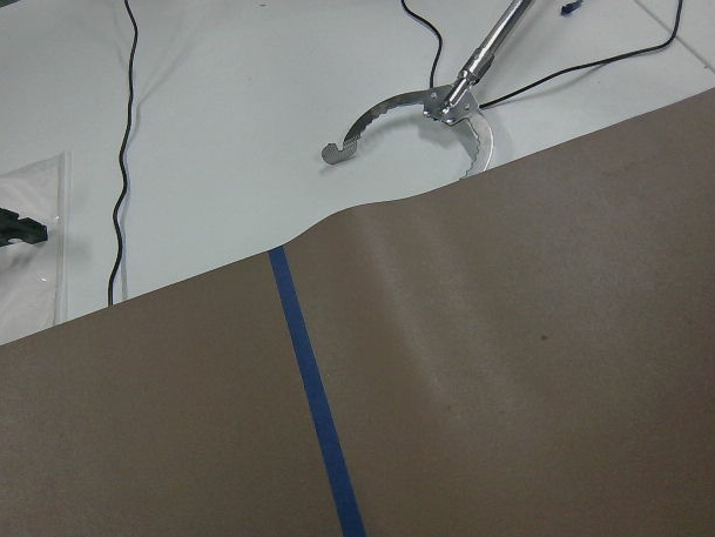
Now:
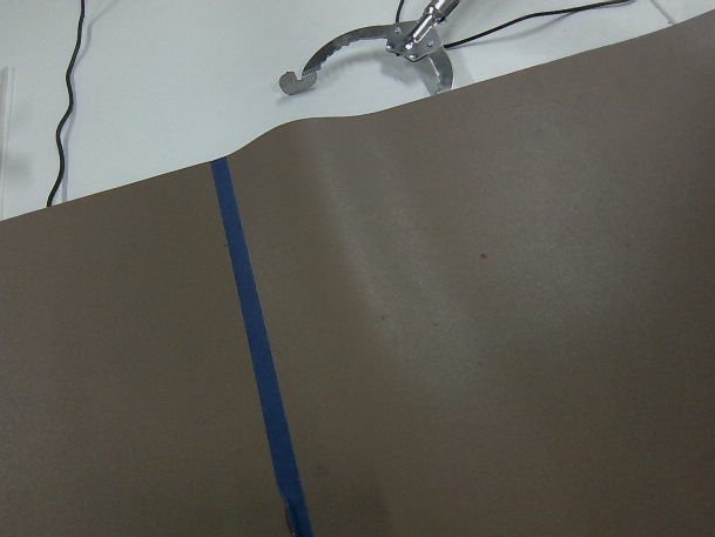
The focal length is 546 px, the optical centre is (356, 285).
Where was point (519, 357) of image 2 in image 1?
[590, 445]
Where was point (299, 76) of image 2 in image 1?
[340, 147]
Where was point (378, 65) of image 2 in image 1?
[416, 129]
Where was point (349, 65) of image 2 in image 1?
[387, 130]
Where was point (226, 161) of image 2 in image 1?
[282, 250]
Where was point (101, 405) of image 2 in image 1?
[180, 504]
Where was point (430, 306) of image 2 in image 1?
[494, 392]
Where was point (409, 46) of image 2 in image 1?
[445, 110]
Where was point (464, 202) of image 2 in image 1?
[519, 282]
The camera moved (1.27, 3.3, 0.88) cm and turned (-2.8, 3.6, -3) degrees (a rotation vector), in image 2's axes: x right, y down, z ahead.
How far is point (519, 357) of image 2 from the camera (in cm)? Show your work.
In image 1: (590, 445)
Lens distortion: small
With the camera's turn undone = (590, 445) rotated by (2.8, -3.6, 3) degrees = (540, 424)
Shift in y = 424 − 357 = 67 px
Pixels from centre = 424 − 285 = 139 px
Depth = (focal length × move down − pixels from centre × move ahead) / shift = (546 × 3.3 − 139 × 0.88) / 67 = (1801.8 − 122.32) / 67 = 1679.48 / 67 = 25.1 cm
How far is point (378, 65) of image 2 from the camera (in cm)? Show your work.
In image 1: (416, 129)
Lens distortion: small
With the camera's turn undone = (416, 129) rotated by (2.8, -3.6, 3) degrees = (391, 103)
Shift in y = 103 − 65 = 38 px
Pixels from centre = 103 − 285 = -182 px
Depth = (focal length × move down − pixels from centre × move ahead) / shift = (546 × 3.3 − (-182) × 0.88) / 38 = (1801.8 − (-160.16)) / 38 = 1961.96 / 38 = 51.6 cm
